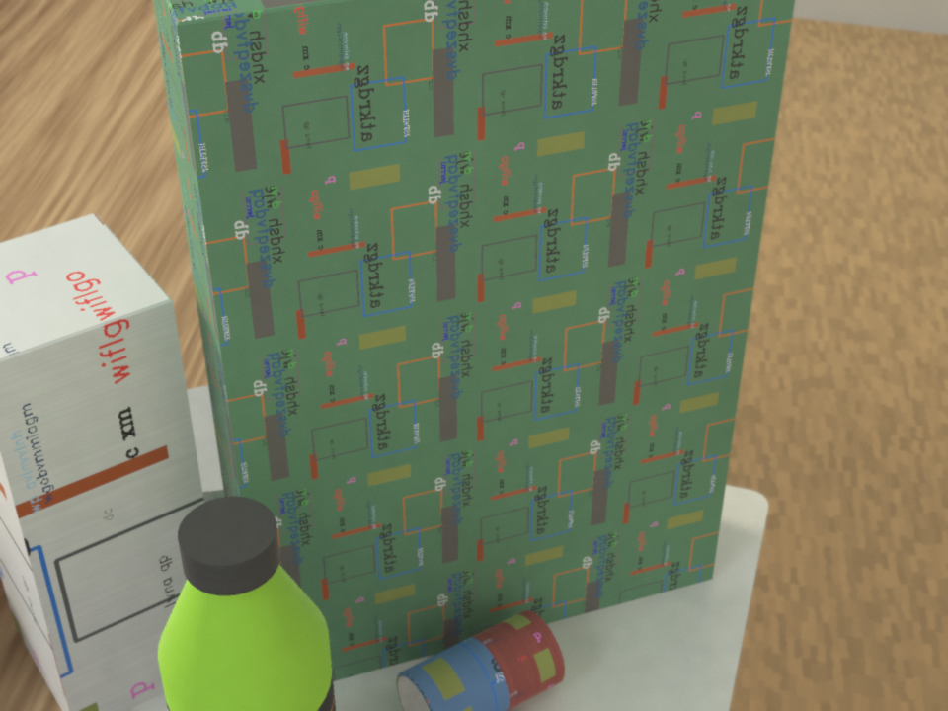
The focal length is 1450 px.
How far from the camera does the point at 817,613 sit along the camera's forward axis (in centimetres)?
174.1

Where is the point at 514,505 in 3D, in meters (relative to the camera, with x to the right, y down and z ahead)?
(0.016, 0.060, 0.582)

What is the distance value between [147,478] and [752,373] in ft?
5.45

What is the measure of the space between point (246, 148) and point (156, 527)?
0.17m

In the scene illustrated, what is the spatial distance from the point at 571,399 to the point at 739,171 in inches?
4.26

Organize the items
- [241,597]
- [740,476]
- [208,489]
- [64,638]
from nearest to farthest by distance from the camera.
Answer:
1. [241,597]
2. [64,638]
3. [208,489]
4. [740,476]

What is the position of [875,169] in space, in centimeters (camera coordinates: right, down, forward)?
(71.4, -33.1, 257.6)

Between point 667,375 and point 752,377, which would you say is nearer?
point 667,375

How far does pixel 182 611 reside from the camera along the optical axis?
1.484 feet

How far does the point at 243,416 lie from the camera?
509 millimetres

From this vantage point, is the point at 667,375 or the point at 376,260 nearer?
the point at 376,260

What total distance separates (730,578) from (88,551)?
0.29m

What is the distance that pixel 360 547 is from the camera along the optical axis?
56.7cm

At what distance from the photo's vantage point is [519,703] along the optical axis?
58.7cm

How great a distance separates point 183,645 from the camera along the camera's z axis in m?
0.45

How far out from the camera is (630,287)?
0.54 metres

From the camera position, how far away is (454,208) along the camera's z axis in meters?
0.49
